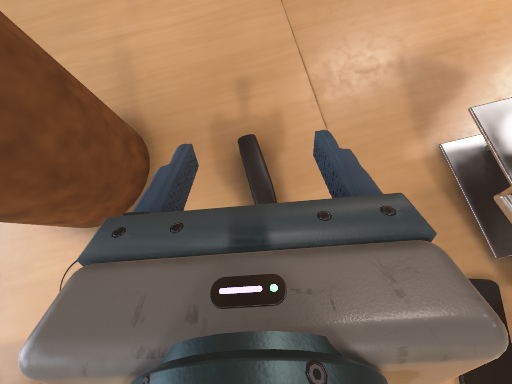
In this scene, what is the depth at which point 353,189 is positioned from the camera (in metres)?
0.100

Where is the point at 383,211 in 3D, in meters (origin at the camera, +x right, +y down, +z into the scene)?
(0.042, 0.006, 0.070)

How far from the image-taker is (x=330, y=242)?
6.4 centimetres

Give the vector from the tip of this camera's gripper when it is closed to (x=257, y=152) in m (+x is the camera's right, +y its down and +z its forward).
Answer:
(0.004, -0.032, 0.190)

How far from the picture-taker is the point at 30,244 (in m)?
0.394

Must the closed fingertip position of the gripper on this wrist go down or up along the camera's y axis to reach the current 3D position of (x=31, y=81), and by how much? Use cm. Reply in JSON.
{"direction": "up", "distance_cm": 7.5}

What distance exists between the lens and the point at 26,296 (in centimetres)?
37.1

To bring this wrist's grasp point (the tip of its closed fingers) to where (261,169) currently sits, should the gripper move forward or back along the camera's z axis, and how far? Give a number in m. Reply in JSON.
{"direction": "forward", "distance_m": 0.176}

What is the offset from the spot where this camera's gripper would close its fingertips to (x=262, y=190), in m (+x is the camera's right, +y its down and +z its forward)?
(0.011, 0.030, 0.165)

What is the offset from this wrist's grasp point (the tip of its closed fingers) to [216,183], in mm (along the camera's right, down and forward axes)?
(-71, 16, 236)

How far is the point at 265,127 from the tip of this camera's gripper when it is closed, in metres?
0.274

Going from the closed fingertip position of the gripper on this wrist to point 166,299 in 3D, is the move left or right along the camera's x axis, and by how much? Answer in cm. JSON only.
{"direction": "left", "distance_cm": 2.1}

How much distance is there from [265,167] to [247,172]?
0.097ft

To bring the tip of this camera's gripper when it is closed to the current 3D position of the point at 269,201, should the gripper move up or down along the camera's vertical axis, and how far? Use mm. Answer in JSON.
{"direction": "down", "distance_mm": 46}

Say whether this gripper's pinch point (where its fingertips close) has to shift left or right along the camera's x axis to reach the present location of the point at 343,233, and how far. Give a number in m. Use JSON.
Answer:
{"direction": "right", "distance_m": 0.028}

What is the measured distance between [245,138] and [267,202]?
121mm

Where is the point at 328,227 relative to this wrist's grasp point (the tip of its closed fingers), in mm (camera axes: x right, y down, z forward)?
(24, 43, -93)

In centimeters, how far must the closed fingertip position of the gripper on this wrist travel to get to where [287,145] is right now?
25.8

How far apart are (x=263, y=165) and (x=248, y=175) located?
0.029 metres

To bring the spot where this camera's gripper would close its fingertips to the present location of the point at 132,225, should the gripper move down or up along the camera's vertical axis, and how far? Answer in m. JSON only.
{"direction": "down", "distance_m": 0.044}
